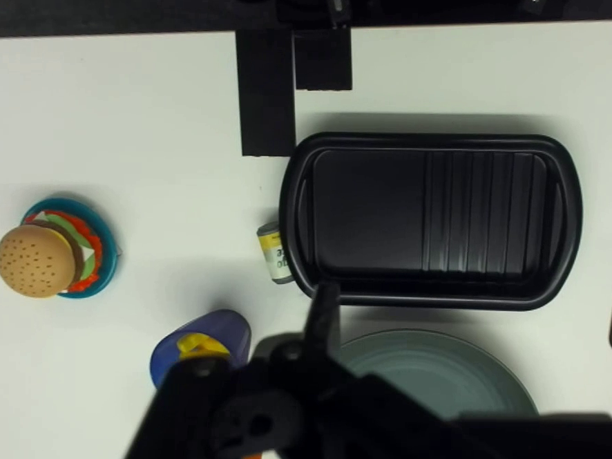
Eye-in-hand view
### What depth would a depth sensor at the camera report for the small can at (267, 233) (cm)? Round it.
The depth is 45 centimeters.

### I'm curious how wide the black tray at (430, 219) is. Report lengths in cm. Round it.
Close to 15 centimeters.

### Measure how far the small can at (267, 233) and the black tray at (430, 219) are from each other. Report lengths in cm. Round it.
Estimated: 15 centimeters.

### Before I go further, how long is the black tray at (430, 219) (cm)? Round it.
That's around 26 centimeters.

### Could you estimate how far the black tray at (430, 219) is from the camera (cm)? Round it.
It's 46 centimeters away.

